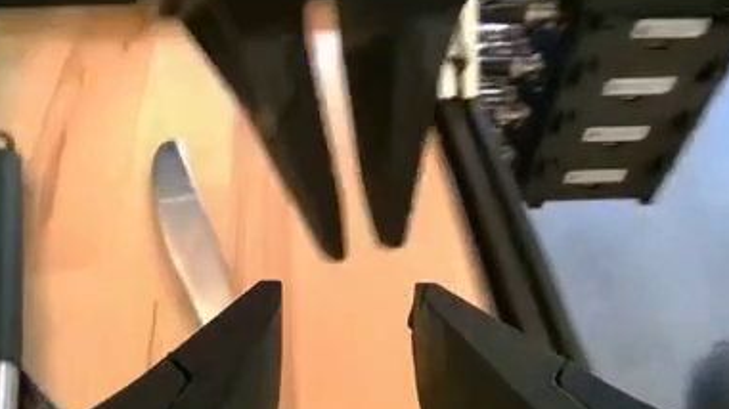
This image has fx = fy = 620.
Depth estimate for the point at (341, 283), please. Answer in a sentence.
The range from the camera to the point at (341, 283) is 9.4 inches.
distance from camera to the point at (87, 52)? Answer in a sentence.
In this image, the depth of the point at (87, 52) is roughly 13.1 inches.
So how far away from us is the point at (255, 207) in this picture? Answer in a sentence.
The distance from the camera to the point at (255, 207) is 10.3 inches.
Which is closer to the camera if you compare the point at (680, 203) and the point at (523, 146)? Answer in a sentence.
Between the point at (523, 146) and the point at (680, 203), the nearer to the camera turns out to be the point at (523, 146).
Which object, the point at (148, 302) or the point at (513, 144), has more distance to the camera? Answer in a sentence.
Comparing how far the point at (148, 302) and the point at (513, 144) are from the camera, the farther is the point at (513, 144).
Find the real distance, not the image one, between the point at (87, 52) and the point at (523, 146). Answer in a sentence.
The straight-line distance between the point at (87, 52) and the point at (523, 146) is 12.8 inches.
